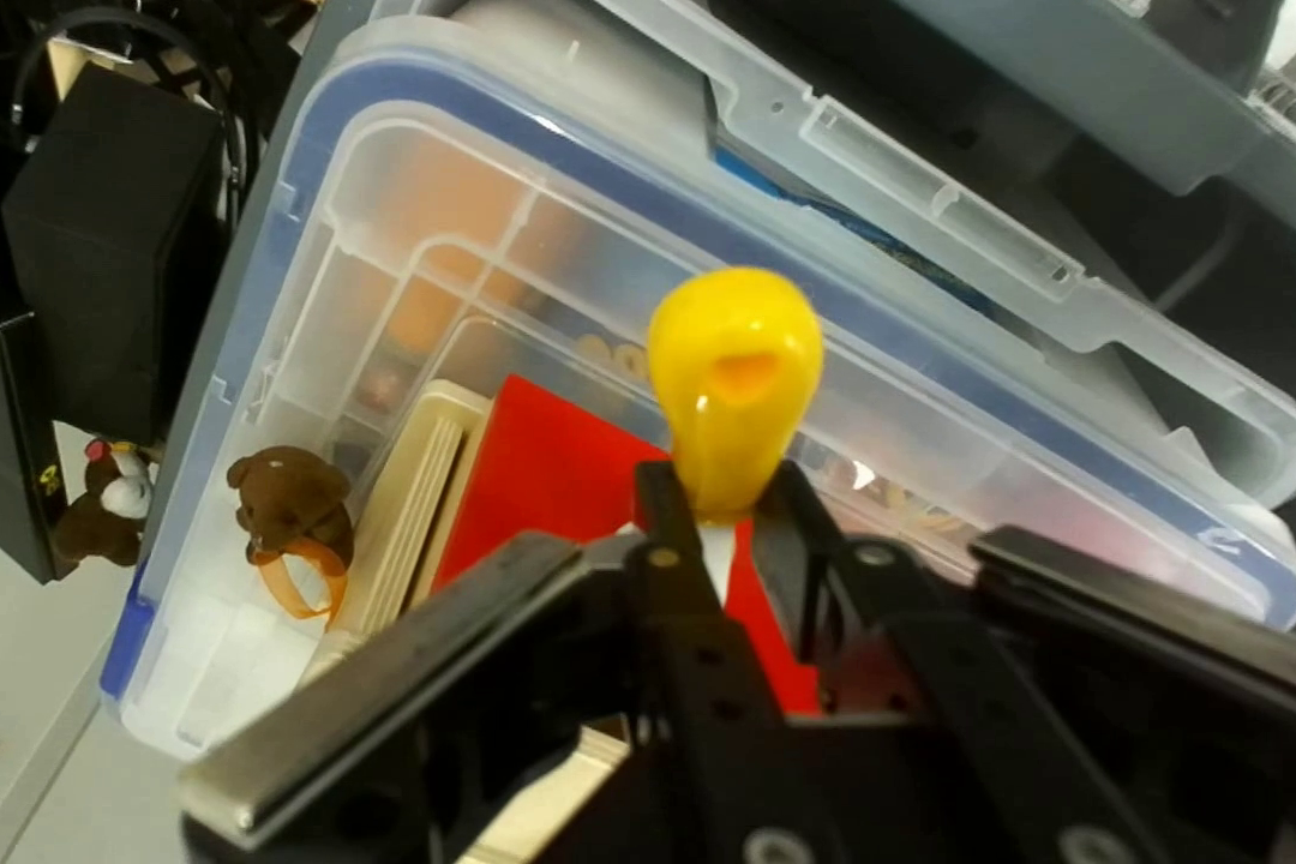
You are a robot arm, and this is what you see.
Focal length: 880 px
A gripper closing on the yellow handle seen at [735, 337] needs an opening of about 2.7 centimeters.
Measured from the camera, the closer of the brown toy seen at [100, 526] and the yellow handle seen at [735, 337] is the yellow handle.
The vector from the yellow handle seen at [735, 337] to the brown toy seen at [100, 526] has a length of 48.3 centimeters.
